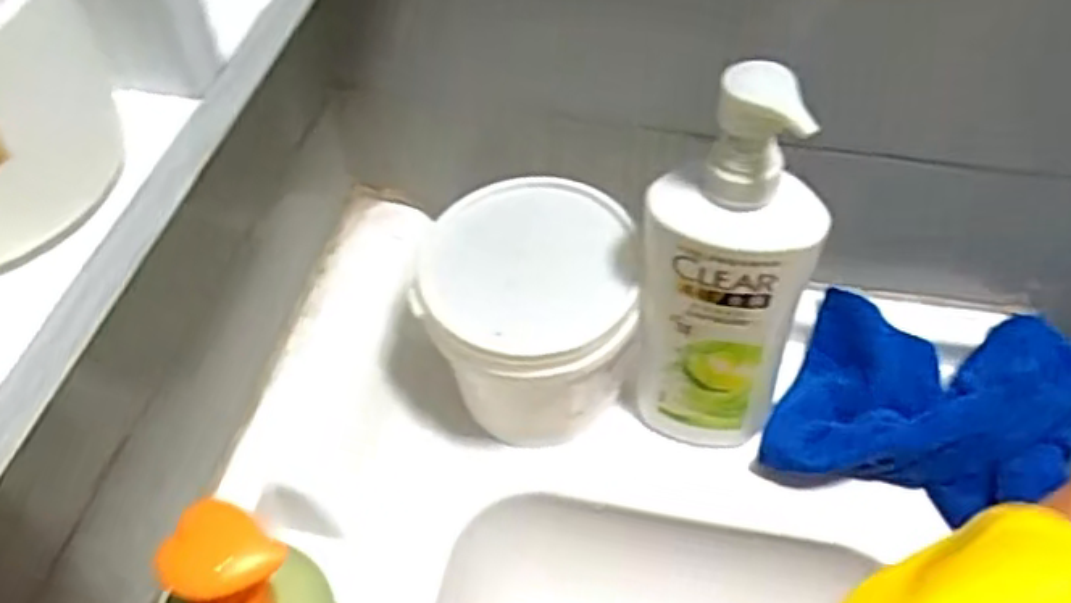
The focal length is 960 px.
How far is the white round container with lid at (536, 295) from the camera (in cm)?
56.5
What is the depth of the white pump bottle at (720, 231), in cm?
50.6
